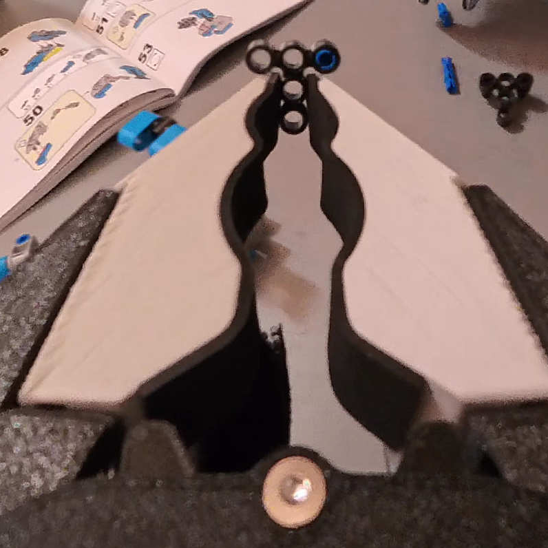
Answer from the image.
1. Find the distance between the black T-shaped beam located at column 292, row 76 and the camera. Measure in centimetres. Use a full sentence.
The estimated depth of the black T-shaped beam located at column 292, row 76 from the camera is 12.8 centimeters.
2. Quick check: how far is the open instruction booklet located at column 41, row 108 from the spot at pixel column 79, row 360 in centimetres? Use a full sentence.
Taking depth into account, the open instruction booklet located at column 41, row 108 and the spot at pixel column 79, row 360 are 26.3 centimeters apart.
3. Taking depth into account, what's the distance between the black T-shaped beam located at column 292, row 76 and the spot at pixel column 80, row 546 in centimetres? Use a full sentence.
In the real scene, the black T-shaped beam located at column 292, row 76 and the spot at pixel column 80, row 546 are separated by 10.3 centimeters, point to point.
